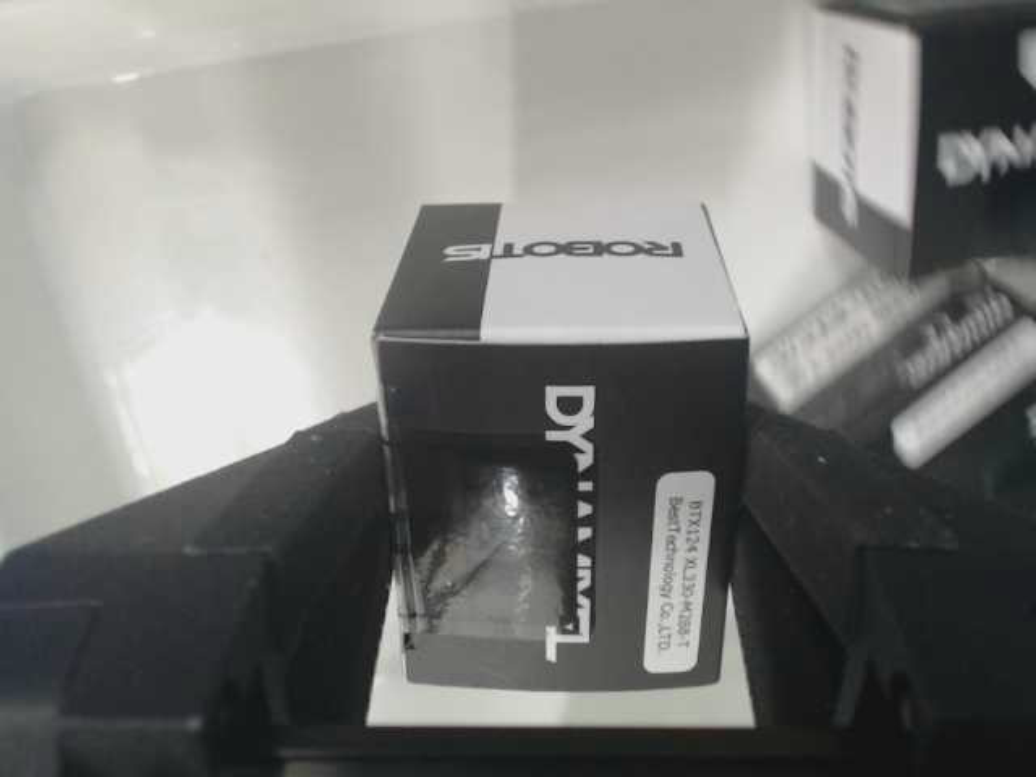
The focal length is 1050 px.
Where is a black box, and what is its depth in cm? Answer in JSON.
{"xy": [562, 348], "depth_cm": 12.4}
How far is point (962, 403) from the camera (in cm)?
22.3
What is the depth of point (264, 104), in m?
0.232
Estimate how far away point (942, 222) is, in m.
0.202
